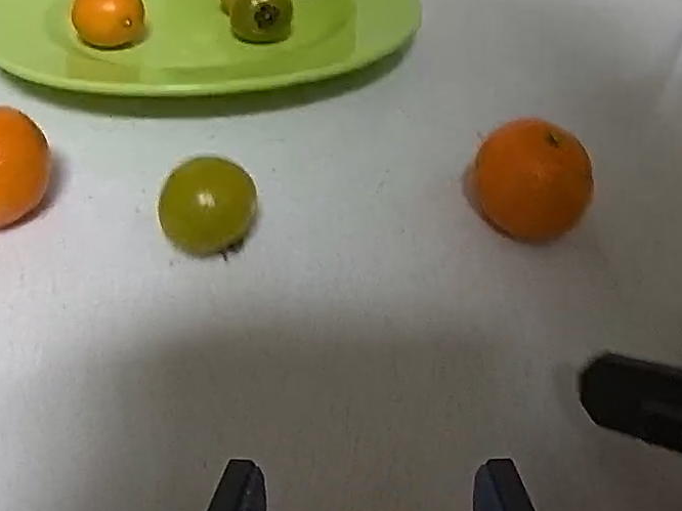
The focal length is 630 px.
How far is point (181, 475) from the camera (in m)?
0.140
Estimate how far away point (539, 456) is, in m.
0.158
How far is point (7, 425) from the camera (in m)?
0.139
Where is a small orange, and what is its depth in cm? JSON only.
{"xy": [529, 174], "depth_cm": 19.1}
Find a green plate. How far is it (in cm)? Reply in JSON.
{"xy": [188, 54], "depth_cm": 25.4}
